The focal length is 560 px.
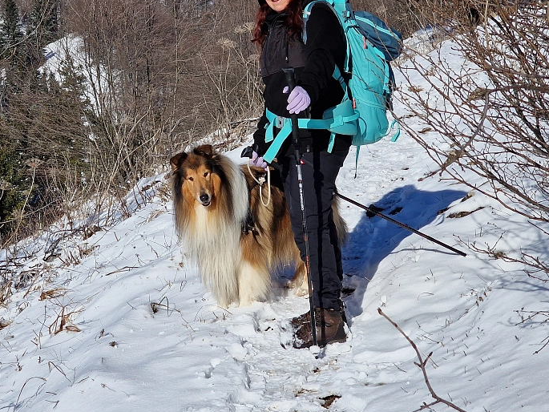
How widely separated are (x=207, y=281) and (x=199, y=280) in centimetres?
55

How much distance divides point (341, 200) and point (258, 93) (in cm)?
582

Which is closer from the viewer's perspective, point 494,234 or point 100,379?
point 100,379

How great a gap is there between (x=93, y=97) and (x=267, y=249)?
10422 mm

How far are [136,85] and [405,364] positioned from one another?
1166 centimetres

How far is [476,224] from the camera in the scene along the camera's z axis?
445cm

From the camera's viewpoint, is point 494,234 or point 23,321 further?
point 23,321

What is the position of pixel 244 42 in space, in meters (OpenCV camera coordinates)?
(-0.72, -3.89, 13.08)

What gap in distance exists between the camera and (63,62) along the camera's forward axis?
13.2 meters

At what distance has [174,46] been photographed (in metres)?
14.0

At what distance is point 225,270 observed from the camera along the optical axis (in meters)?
4.16

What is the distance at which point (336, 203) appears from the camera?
14.5 ft

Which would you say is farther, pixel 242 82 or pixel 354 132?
pixel 242 82

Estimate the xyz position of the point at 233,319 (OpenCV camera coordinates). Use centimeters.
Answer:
(-29, 80, 401)

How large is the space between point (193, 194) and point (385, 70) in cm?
168

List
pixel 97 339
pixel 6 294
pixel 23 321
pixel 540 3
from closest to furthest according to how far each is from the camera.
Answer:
pixel 540 3
pixel 97 339
pixel 23 321
pixel 6 294

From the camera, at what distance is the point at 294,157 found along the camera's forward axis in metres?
3.42

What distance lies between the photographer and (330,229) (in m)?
3.51

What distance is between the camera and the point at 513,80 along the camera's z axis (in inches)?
81.7

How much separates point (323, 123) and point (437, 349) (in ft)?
4.44

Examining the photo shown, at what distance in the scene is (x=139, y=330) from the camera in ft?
12.8

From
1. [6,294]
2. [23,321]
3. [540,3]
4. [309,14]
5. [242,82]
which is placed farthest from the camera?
[242,82]

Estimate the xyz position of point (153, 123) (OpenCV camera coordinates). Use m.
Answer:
(-2.62, -1.78, 11.89)
